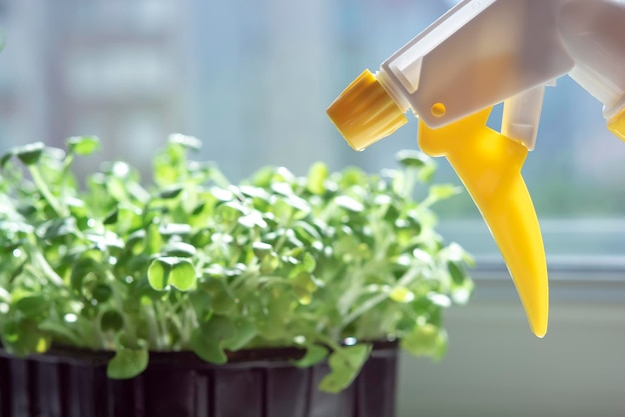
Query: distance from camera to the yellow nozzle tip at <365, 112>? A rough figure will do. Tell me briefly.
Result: Roughly 30 centimeters from the viewpoint.
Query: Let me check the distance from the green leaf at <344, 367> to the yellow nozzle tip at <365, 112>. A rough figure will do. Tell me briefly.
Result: Around 10 centimeters.
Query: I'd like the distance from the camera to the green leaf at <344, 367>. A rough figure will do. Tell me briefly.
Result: 37 centimeters or so.
